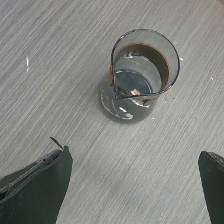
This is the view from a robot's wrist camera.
### How far past the fingertips, in the pointing direction, is the dripper at pixel <141, 73>? Reply in plain English.
About 21.5 centimeters along the axis.

### Sideways distance, fingertips to the dripper at pixel <141, 73>? Reply in plain English.
For the dripper at pixel <141, 73>: 0.7 centimeters right.

